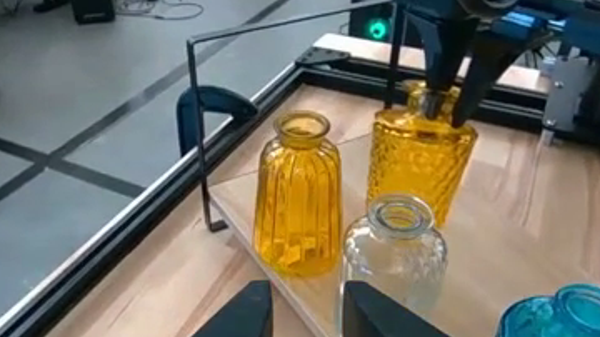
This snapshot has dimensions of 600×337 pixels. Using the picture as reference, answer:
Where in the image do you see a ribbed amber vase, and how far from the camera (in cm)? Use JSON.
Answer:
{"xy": [295, 192], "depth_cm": 35.8}

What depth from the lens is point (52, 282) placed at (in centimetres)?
41.6

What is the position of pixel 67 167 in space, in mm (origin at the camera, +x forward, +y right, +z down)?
(2053, -908, -3)

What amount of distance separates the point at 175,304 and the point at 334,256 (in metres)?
0.134

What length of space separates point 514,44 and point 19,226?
180.4 centimetres

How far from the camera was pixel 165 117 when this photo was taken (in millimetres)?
2408

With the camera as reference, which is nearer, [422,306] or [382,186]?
[422,306]

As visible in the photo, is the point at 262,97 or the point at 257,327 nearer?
the point at 257,327

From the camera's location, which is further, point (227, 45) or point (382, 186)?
point (227, 45)

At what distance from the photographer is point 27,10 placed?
3507mm

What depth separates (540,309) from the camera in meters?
0.245

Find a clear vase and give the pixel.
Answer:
[397,247]

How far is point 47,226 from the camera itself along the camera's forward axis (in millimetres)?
1764

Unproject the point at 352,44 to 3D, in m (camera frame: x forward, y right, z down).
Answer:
(0.867, 0.080, -0.192)

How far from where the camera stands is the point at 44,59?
2.894 m

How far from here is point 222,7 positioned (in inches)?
143.03

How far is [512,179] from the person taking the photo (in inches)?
22.64

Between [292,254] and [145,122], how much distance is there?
6.907 feet

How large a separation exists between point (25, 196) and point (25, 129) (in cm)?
50.9
